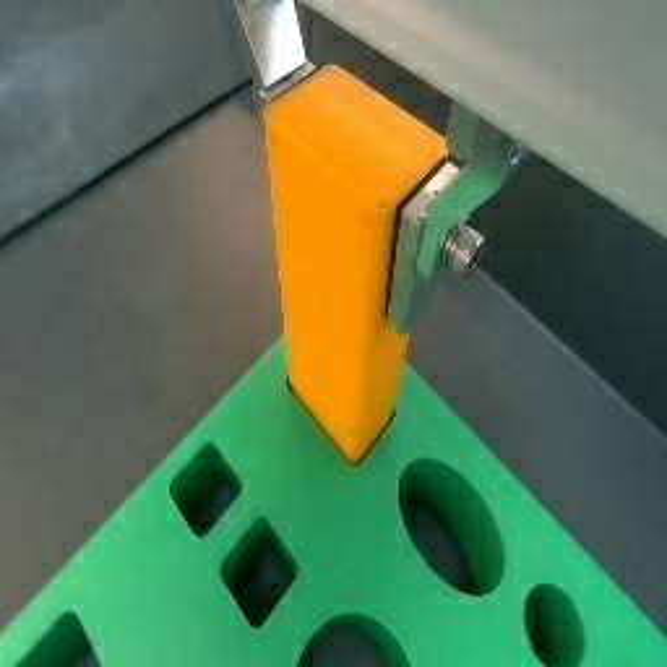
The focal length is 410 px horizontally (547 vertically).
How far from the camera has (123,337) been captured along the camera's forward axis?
0.281 meters

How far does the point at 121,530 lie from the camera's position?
0.183 m

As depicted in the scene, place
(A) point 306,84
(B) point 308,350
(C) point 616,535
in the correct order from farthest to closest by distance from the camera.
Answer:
(C) point 616,535 → (B) point 308,350 → (A) point 306,84

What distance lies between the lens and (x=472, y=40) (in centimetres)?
7.0

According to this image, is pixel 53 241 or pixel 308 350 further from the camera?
pixel 53 241

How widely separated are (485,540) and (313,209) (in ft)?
0.517

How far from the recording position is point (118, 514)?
0.609 ft

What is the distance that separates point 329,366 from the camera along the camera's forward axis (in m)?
0.169

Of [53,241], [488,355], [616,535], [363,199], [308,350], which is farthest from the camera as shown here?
[53,241]

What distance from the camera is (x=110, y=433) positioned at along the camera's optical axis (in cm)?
25.1

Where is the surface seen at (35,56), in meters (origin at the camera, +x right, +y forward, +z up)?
(-0.229, 0.317, 0.164)

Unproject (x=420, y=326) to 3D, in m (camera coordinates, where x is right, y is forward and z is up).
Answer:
(0.070, 0.299, 0.003)

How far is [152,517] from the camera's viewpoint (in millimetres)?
186

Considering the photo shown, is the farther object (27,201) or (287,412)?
(27,201)

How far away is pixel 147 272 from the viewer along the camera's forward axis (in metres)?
0.306

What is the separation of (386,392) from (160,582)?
11.7cm

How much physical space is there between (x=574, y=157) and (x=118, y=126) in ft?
1.232

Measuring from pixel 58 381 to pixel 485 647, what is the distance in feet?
0.892

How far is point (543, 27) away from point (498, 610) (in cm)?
17.7

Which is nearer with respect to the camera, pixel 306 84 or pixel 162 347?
pixel 306 84

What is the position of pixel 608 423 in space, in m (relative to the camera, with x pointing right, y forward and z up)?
(0.192, 0.274, -0.046)

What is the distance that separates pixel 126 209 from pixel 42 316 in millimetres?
90

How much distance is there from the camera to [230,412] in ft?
0.690
